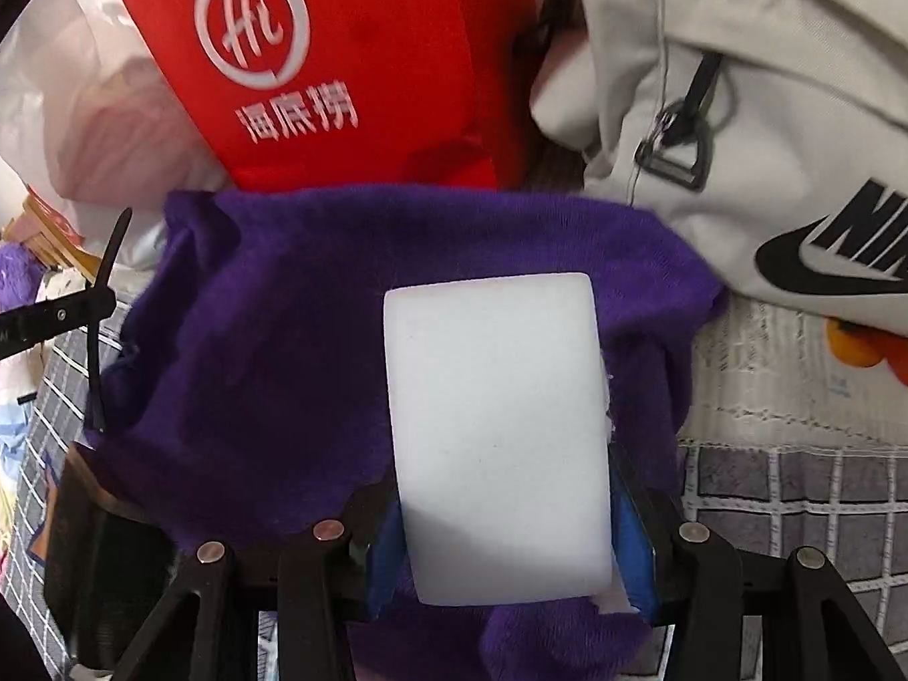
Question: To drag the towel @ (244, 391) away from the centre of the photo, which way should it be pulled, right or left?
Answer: left

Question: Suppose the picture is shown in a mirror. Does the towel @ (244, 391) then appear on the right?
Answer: yes

